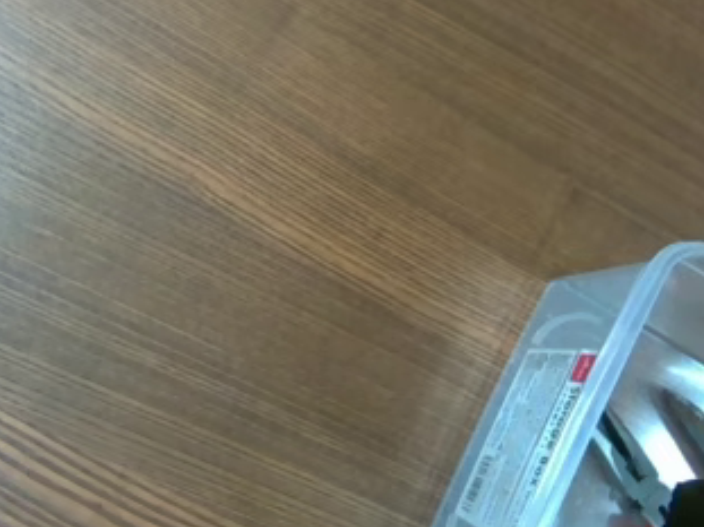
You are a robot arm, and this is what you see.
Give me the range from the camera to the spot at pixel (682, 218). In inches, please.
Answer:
15.4 inches
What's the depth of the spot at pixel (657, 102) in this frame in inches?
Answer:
15.4 inches
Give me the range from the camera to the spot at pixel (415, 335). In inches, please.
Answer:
13.8 inches
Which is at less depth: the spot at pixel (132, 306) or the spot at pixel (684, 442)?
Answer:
the spot at pixel (132, 306)
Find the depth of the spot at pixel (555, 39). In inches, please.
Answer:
14.9 inches
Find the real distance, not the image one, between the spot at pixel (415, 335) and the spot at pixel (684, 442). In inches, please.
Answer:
6.1 inches
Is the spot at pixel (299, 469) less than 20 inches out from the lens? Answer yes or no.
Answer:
yes
